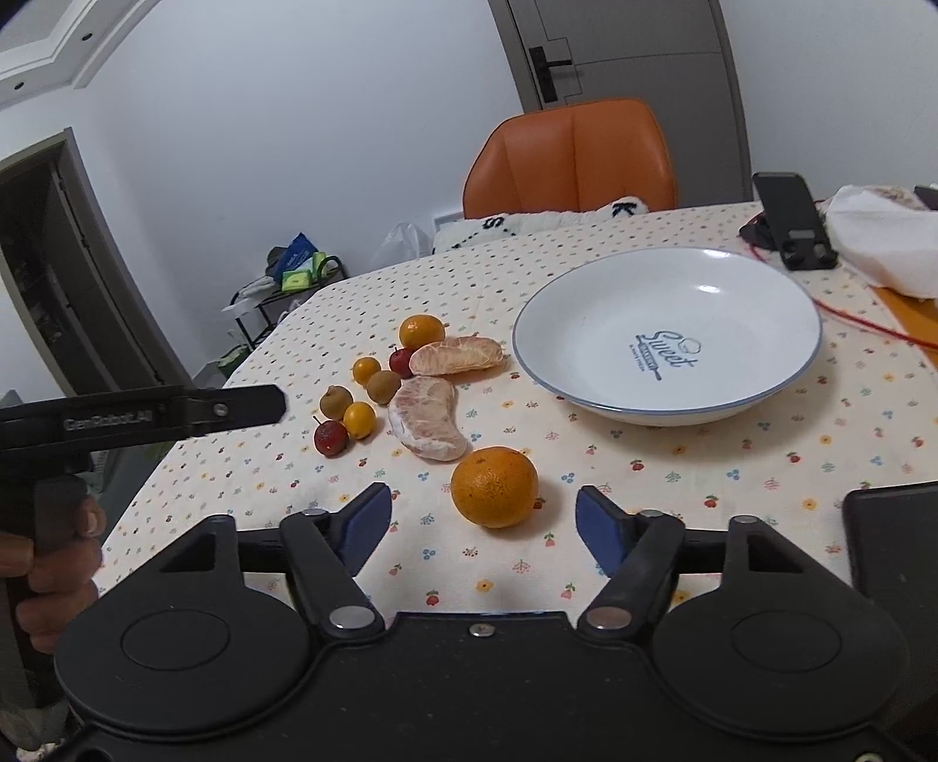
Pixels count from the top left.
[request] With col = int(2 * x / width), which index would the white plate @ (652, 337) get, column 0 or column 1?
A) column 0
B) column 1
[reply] B
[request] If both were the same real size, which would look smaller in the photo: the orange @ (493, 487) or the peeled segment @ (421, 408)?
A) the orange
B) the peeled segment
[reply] B
